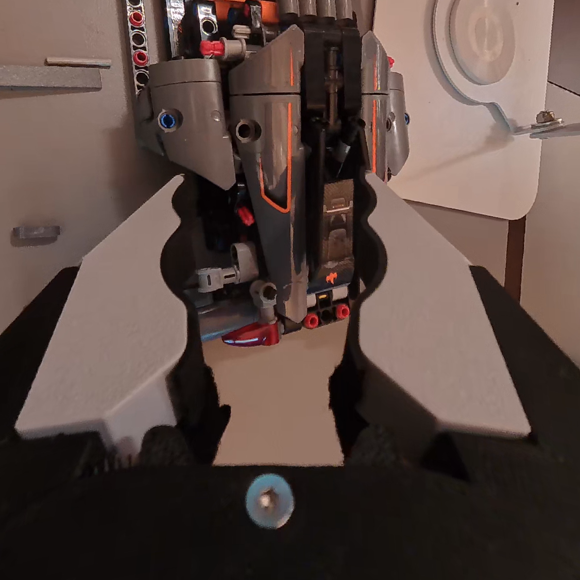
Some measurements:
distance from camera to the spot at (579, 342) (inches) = 14
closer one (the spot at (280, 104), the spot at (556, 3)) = spot at (280, 104)
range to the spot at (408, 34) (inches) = 9
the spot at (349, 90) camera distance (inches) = 6
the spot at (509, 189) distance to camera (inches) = 11
